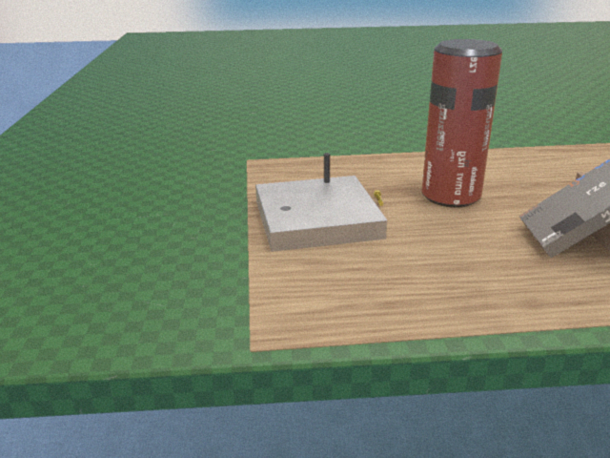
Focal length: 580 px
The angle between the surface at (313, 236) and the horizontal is 90°.
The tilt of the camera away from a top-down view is 62°.
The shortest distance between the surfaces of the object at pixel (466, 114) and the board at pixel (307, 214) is 5.6 cm.
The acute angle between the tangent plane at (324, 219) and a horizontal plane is 0°.
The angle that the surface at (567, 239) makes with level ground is 89°.
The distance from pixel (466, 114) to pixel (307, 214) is 15.0 cm.
